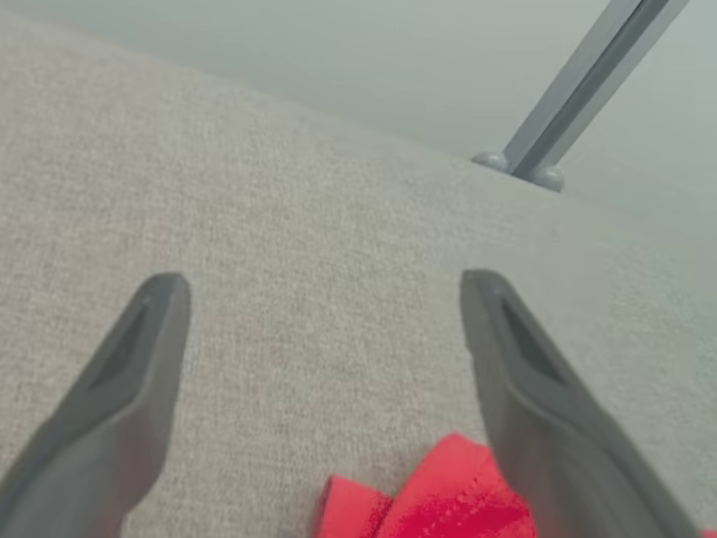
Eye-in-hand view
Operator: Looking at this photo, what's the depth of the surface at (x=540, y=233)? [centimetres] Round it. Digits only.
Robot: 33
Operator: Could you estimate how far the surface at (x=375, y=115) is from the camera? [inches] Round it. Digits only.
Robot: 26
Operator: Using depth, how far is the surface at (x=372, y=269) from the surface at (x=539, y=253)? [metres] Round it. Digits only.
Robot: 0.10
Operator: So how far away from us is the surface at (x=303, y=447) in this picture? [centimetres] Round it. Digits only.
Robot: 18
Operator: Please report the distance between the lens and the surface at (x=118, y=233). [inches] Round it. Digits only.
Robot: 8
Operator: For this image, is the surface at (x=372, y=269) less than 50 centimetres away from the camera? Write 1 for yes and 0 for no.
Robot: 1
